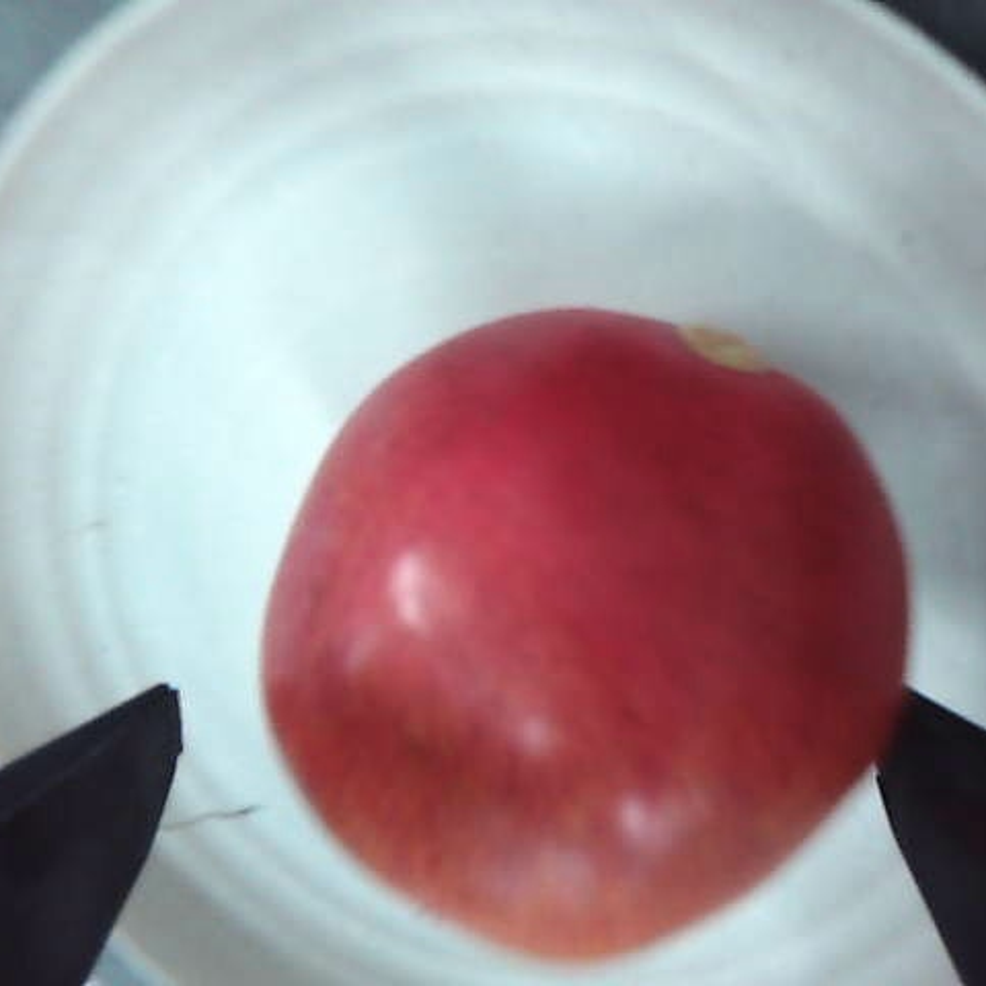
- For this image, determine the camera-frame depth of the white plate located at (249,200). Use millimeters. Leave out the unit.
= 158
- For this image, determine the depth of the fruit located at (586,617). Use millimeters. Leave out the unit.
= 90
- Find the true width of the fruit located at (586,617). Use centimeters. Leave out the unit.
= 6.8
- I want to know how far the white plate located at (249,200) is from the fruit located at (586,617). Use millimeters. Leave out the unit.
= 105
